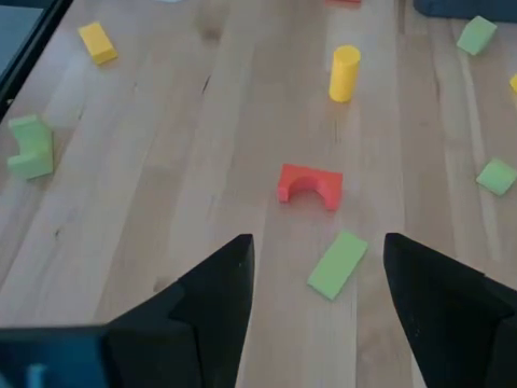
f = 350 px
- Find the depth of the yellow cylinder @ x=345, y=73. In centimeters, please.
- The camera is 38.8 centimeters from the yellow cylinder @ x=345, y=73.
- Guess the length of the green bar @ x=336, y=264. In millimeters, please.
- 64 millimeters end to end.
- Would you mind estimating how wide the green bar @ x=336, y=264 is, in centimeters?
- 3.0 centimeters wide.
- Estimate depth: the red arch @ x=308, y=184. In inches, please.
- It's about 14.1 inches away.
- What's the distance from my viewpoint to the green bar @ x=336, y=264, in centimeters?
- Roughly 32.4 centimeters.
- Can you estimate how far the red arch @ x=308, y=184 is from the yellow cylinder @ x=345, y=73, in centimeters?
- They're about 13.4 centimeters apart.
